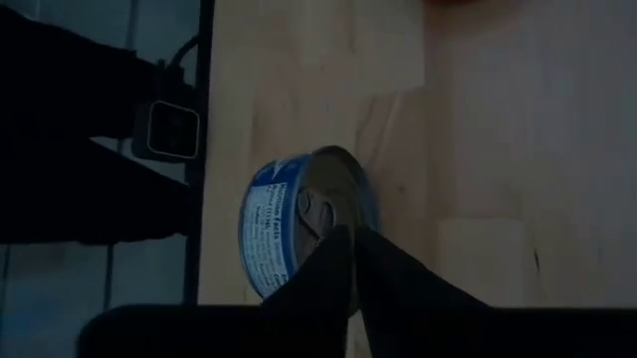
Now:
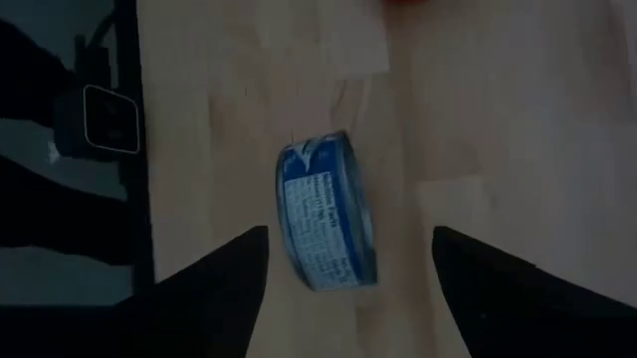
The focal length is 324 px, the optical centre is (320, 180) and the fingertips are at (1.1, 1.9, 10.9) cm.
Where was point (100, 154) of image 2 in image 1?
[165, 158]
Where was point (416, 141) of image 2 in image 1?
[444, 170]
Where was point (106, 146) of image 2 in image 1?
[167, 152]
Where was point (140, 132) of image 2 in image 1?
[200, 139]
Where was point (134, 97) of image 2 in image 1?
[199, 109]
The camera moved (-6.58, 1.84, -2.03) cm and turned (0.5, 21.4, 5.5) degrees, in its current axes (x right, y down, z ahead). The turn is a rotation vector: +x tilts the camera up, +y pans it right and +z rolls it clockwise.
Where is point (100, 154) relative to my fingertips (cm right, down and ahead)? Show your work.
In image 1: (165, 158)
Lens distortion: small
Corrected for the turn = (165, 158) rotated by (-0.5, -21.4, -5.5) degrees = (-29, 181)
Shift in x = -29 − 100 = -129 px
Pixels from centre = -29 − 320 = -349 px
Depth = (focal length × move right − pixels from centre × move ahead) / shift = (324 × (-6.58) − (-349) × (-2.03)) / (-129) = (-2131.92 − 708.47) / (-129) = -2840.39 / (-129) = 22.0 cm
Right of the camera ≈ -15.2 cm
Down from the camera ≈ -1.8 cm
From the fingertips = (right, down, depth) − fingertips = (-15.2, -1.8, 22.0) − (1.1, 1.9, 10.9) = (-16.3, -3.7, 11.1) cm
Would closing now pinch that exact spot? no
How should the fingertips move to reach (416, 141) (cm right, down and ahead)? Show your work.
In image 1: (444, 170)
Lens distortion: small
Corrected for the turn = (444, 170) rotated by (-0.5, -21.4, -5.5) degrees = (316, 168)
Shift in x = 316 − 416 = -100 px
Pixels from centre = 316 − 320 = -4 px
Depth = (focal length × move right − pixels from centre × move ahead) / shift = (324 × (-6.58) − (-4) × (-2.03)) / (-100) = (-2131.92 − 8.12) / (-100) = -2140.04 / (-100) = 21.4 cm
Right of the camera = (x − centre x) × depth / focal length = (416 − 320) × 21.4 / 324 = 6.3 cm
Down from the camera = (y − centre y) × depth / focal length = (141 − 180) × 21.4 / 324 = -2.6 cm
From the fingertips = (right, down, depth) − fingertips = (6.3, -2.6, 21.4) − (1.1, 1.9, 10.9) = (5.2, -4.5, 10.5) cm
Would closing now pinch that exact spot? no
